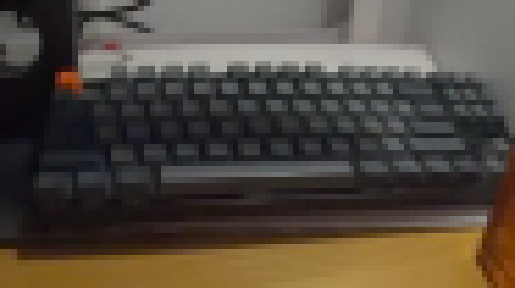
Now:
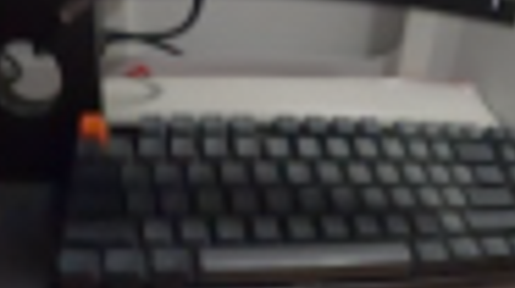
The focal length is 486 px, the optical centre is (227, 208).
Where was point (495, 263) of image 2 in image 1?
[438, 179]
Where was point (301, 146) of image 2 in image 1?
[252, 87]
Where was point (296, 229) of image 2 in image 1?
[245, 149]
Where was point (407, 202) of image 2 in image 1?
[349, 128]
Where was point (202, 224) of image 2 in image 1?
[162, 147]
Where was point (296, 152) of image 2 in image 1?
[246, 91]
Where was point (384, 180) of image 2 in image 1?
[328, 111]
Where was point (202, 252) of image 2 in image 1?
[162, 168]
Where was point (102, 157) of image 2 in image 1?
[75, 101]
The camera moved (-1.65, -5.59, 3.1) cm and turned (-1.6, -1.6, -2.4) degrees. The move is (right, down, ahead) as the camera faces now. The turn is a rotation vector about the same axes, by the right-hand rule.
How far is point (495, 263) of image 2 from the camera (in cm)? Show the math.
Same point in image 1: (438, 179)
Lens distortion: too large to triangulate
Depth by eye ≈ 27.1 cm
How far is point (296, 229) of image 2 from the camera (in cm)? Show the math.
Same point in image 1: (245, 149)
Lens distortion: small
With the camera's turn undone = (245, 149) rotated by (1.6, 1.6, 2.4) degrees = (261, 136)
Disparity in y = 136 - 229 = -93 px
Pixels from centre = 136 - 208 = -72 px
Depth = (focal length · move down - pixels from centre · move ahead) / disparity = (486 · (-5.59) - (-72) · 3.1) / (-93) = (-2716.74 - (-223.2)) / (-93) = -2493.54 / (-93) = 26.8 cm
